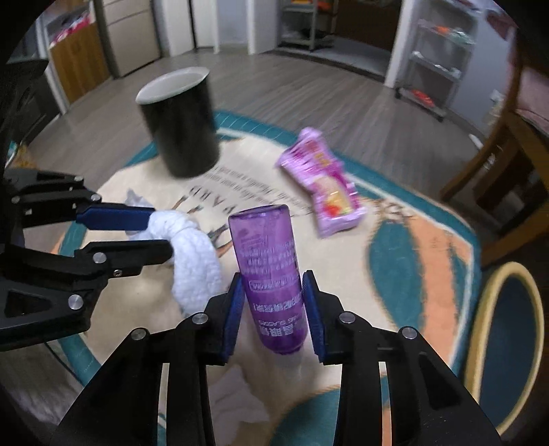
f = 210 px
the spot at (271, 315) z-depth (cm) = 10.8
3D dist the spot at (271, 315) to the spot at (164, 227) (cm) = 8.2
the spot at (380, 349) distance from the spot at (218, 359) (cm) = 6.1
